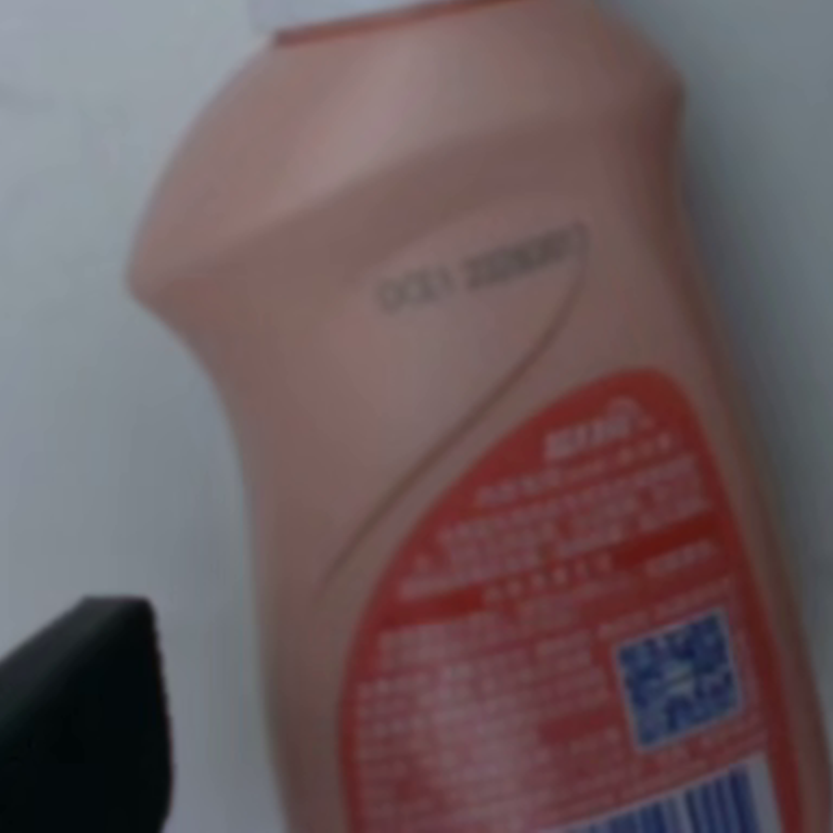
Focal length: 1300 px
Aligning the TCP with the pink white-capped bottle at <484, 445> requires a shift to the left.
